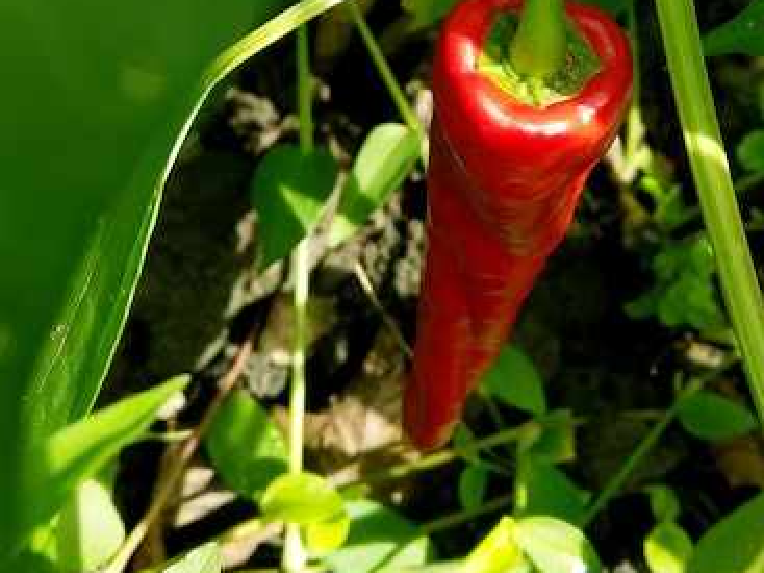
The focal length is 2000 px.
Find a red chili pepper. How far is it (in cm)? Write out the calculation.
Position in the image: (496, 198)
Edge pixels: (425, 449), (567, 3)
Span in the image = √((567 − 425)² + (449 − 3)²) = 468 px
Physical span ≈ 8.8 cm
Depth = focal length × physical span / span in the image = 2000 × 8.8 / 468 = 37.6 cm
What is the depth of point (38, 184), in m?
0.197
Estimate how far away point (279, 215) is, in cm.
43.5
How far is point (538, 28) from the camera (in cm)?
34.4
